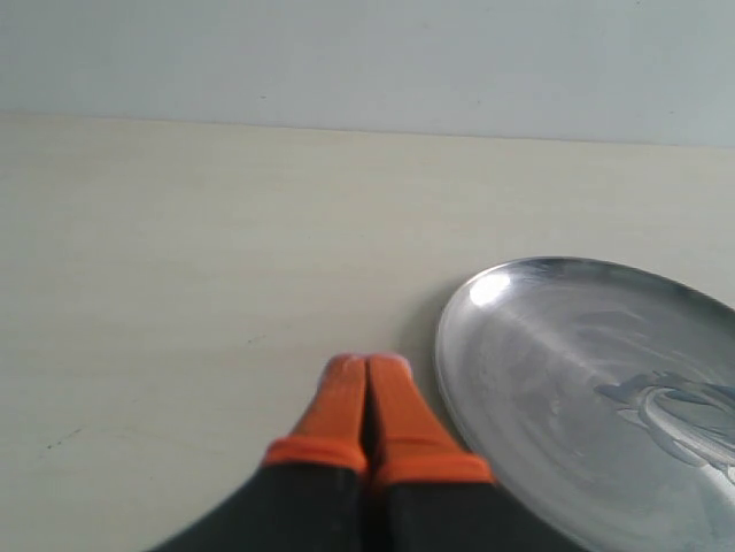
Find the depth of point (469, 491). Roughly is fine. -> 7cm.
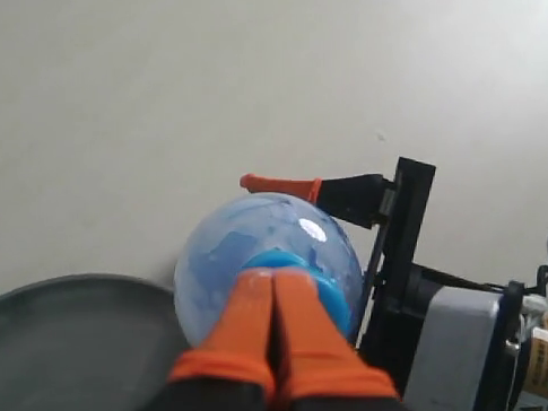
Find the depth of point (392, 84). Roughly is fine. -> 51cm.
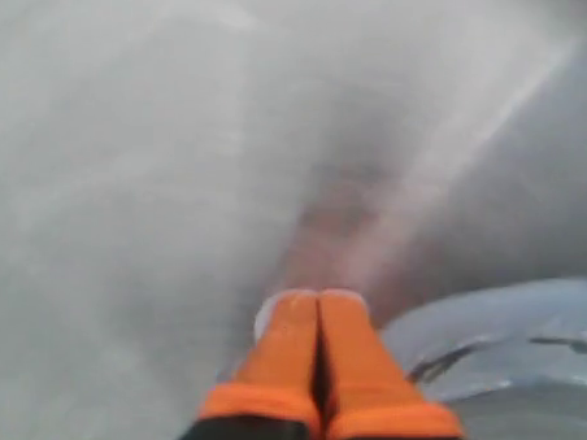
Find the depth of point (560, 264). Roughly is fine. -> 11cm.
